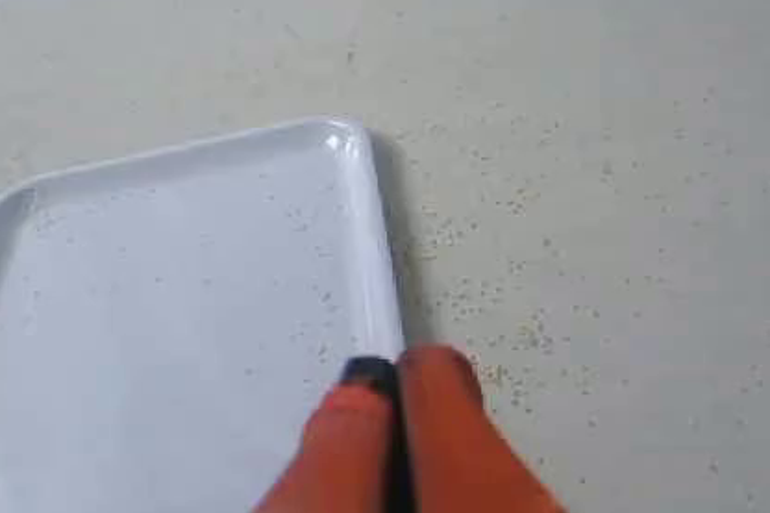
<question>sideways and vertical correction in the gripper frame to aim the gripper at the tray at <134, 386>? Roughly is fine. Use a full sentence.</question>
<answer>Aligning the claw with the tray at <134, 386> in the gripper's frame takes 10 cm left and 13 cm down.</answer>
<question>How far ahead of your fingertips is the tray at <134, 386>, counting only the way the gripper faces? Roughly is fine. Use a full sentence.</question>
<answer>The forward offset of the tray at <134, 386> from the gripper's fingertips along the gripper's pointing direction is 20 cm.</answer>
